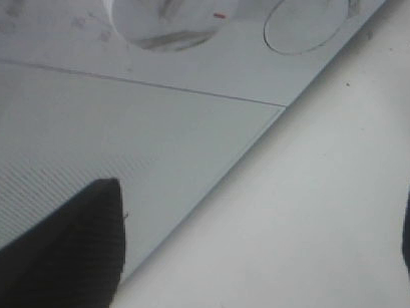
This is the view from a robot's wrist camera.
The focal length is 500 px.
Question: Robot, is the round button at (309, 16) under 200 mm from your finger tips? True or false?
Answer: True.

